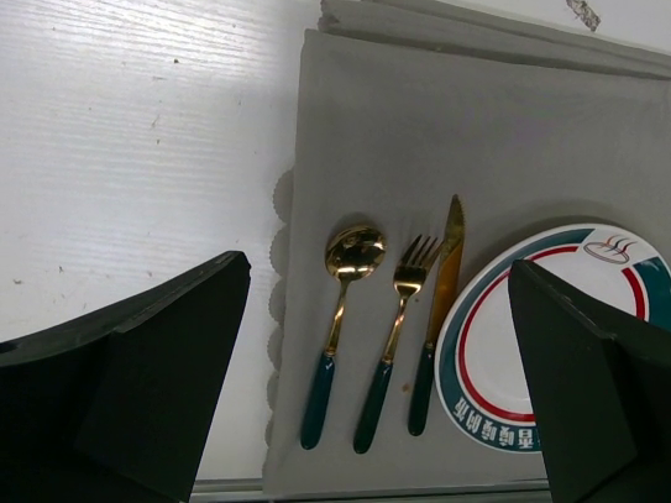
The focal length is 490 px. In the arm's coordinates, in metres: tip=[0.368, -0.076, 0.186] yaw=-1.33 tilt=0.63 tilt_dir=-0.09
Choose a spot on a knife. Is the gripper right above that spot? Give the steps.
Knife: at (446, 287)
Spot straight below the gripper: (327, 165)
Offset right in the image ≈ 0.083 m
Offset up in the image ≈ -0.095 m
Image right, in the arm's axes = (cos(yaw), sin(yaw)) = (cos(-1.33), sin(-1.33)) = (0.238, -0.971)
Image up, in the arm's axes = (-sin(yaw), cos(yaw)) = (0.971, 0.238)
Move = offset right × image right + offset up × image up = 0.083 × (0.238, -0.971) + (-0.095) × (0.971, 0.238) = (-0.072, -0.103) m
Target = tip + move = (0.368, -0.076) + (-0.072, -0.103) = (0.296, -0.179) m
Length of the move = √((-0.072)² + (-0.103)²) = 0.126 m
Lined up (within 0.02 m)? 0.126 ≥ 0.02, so no
